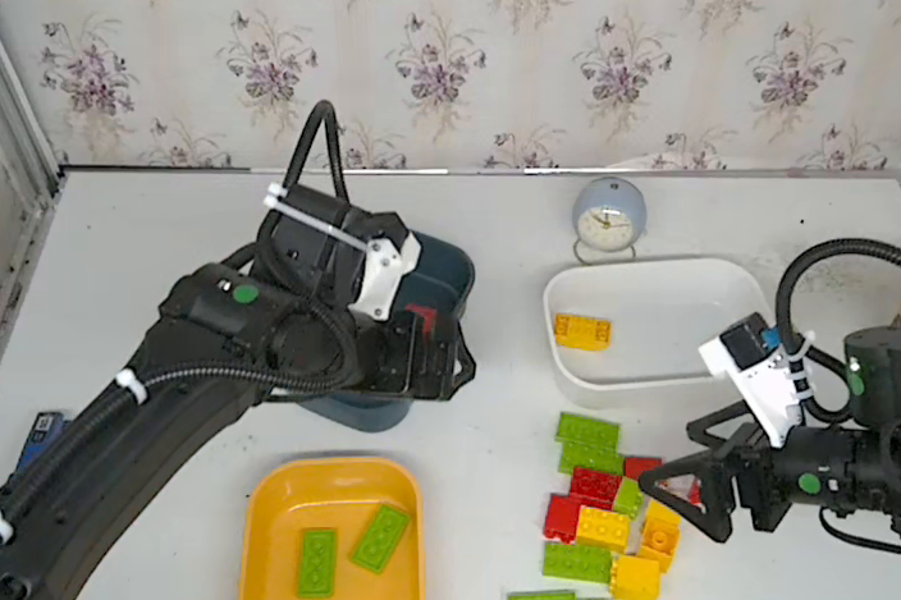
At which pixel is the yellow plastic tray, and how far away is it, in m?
(332, 560), 0.908 m
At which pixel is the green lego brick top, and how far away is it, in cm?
(581, 443), 98.0 cm
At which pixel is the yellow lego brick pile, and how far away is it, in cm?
(635, 580), 86.5 cm
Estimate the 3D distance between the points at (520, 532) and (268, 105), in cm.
64.0
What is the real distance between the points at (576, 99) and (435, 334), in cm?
58.8
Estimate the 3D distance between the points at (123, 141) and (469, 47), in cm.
47.7
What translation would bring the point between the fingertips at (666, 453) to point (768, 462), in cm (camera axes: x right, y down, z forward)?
5.5, -1.1, -8.8
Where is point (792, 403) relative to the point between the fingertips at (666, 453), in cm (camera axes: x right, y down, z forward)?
7.6, -5.2, -7.6
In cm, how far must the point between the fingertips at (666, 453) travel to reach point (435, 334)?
21.4
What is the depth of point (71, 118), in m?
1.221
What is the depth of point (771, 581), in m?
0.898
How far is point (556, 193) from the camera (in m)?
1.265
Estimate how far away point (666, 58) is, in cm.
118.4
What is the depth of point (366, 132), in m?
1.243
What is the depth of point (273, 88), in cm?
120.0
